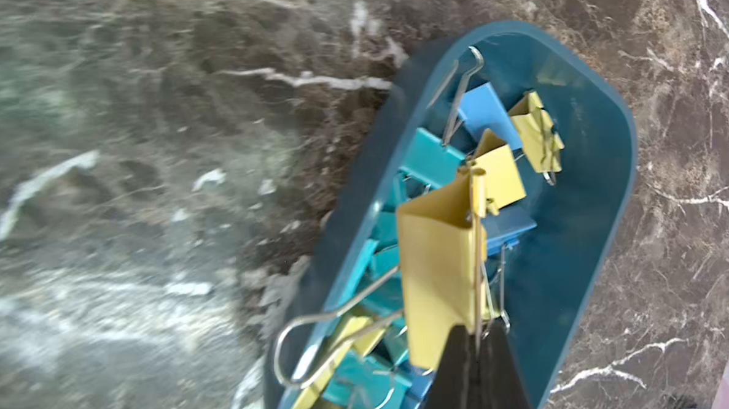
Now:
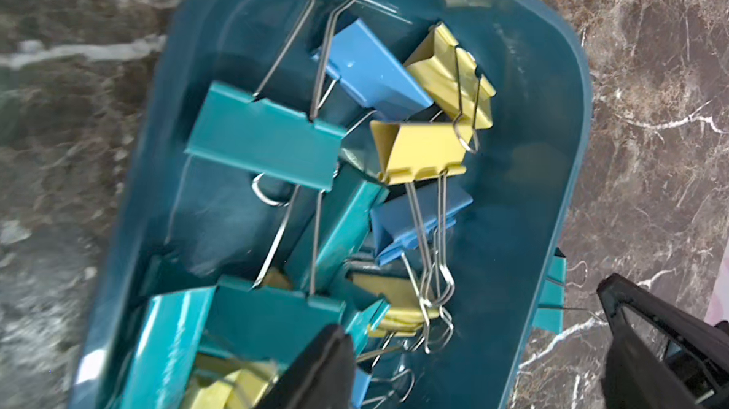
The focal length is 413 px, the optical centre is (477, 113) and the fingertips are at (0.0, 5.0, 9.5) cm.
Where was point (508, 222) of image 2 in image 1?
[560, 252]
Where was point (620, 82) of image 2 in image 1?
[652, 156]
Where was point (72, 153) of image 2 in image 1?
[307, 143]
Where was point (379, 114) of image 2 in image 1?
[483, 148]
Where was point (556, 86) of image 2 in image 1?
[610, 149]
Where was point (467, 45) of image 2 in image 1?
[548, 109]
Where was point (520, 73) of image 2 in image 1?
[583, 135]
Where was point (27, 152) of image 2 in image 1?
[287, 138]
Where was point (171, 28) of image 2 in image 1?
[398, 80]
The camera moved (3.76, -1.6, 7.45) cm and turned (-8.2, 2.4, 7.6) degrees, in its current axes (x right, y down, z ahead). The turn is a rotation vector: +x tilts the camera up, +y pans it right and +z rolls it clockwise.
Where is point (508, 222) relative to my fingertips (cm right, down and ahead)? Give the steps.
Match in image 1: (560, 252)
Lens distortion: small
With the camera's turn undone = (560, 252) rotated by (8.2, -2.4, -7.6) degrees = (553, 178)
Parallax in x = 553 - 508 = 45 px
Pixels from centre = 553 - 477 = 76 px
Depth = (focal length × move right - pixels from centre × move ahead) / parallax = (413 × 3.76 - 76 × 7.45) / 45 = (1552.88 - 566.2) / 45 = 986.68 / 45 = 21.9 cm
Right of the camera ≈ 1.7 cm
Down from the camera ≈ 5.4 cm
Offset = (right, down, depth) - fingertips = (1.7, 5.4, 21.9) - (0.0, 5.0, 9.5) = (1.7, 0.4, 12.4) cm
Would the fingertips close on that exact spot? no
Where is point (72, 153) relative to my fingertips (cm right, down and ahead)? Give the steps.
Match in image 1: (307, 143)
Lens distortion: small
With the camera's turn undone = (307, 143) rotated by (8.2, -2.4, -7.6) degrees = (289, 108)
Parallax in x = 289 - 72 = 217 px
Pixels from centre = 289 - 477 = -188 px
Depth = (focal length × move right - pixels from centre × move ahead) / parallax = (413 × 3.76 - (-188) × 7.45) / 217 = (1552.88 - (-1400.6)) / 217 = 2953.48 / 217 = 13.6 cm
Right of the camera = (x - centre x) × depth / focal length = (72 - 477) × 13.6 / 413 = -13.3 cm
Down from the camera = (y - centre y) × depth / focal length = (153 - 113) × 13.6 / 413 = 1.3 cm
Offset = (right, down, depth) - fingertips = (-13.3, 1.3, 13.6) - (0.0, 5.0, 9.5) = (-13.3, -3.7, 4.1) cm
Would the fingertips close on that exact spot? no
